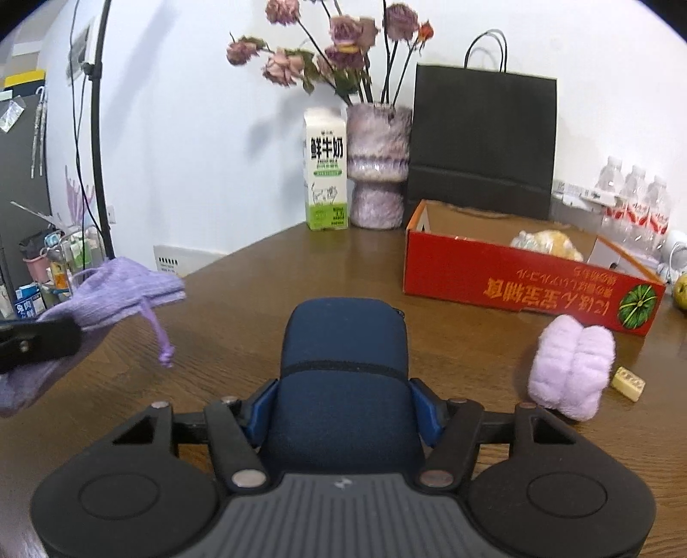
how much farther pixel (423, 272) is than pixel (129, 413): 14 cm.
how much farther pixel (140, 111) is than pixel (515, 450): 77 cm.
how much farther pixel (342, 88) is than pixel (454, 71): 8 cm.
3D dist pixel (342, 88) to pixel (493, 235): 38 cm.
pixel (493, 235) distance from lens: 48 cm.
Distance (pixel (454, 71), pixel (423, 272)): 39 cm.
